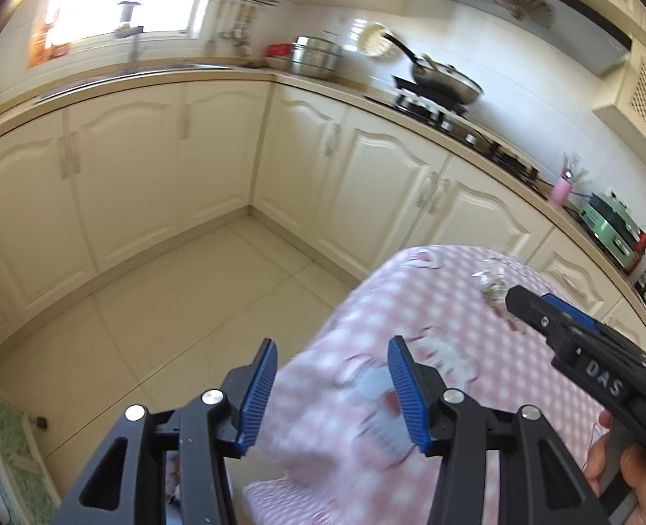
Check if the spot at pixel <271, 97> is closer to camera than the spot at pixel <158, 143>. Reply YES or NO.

NO

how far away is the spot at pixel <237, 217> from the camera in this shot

That's 145 centimetres.

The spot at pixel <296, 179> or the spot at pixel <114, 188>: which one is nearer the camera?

The spot at pixel <114, 188> is closer to the camera.

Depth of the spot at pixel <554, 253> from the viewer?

It's roughly 65 centimetres from the lens.

